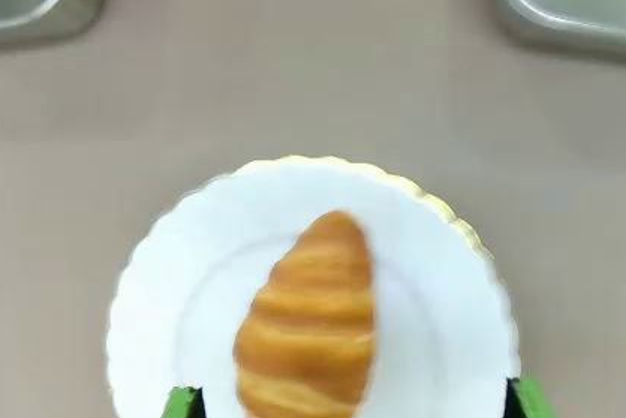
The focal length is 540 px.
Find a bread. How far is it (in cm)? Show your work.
Position in the image: (306, 334)
Edge pixels: (248, 315), (368, 375)
Apparent span = √((368 - 248)² + (375 - 315)²) = 134 px
True span ≈ 6.5 cm
Depth = focal length × true span / apparent span = 540 × 6.5 / 134 = 26.2 cm
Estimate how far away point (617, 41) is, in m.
0.237
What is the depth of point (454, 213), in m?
0.280
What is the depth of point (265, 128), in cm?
28.6
